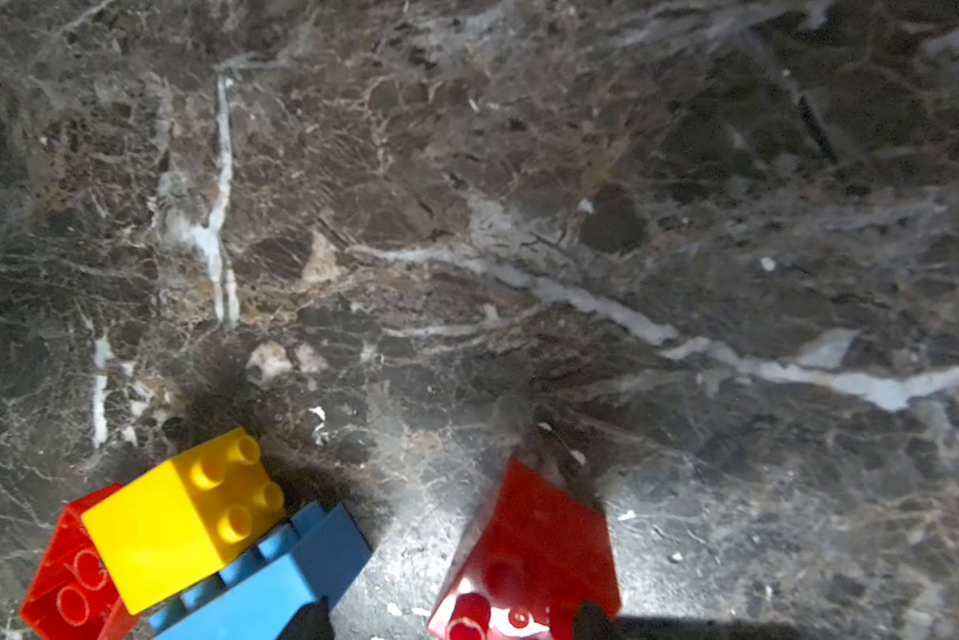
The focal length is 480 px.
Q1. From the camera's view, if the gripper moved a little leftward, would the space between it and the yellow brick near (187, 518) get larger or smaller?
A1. smaller

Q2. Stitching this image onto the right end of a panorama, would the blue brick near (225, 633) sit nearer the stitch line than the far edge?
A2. yes

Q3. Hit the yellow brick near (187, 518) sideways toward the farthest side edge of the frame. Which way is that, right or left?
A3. right

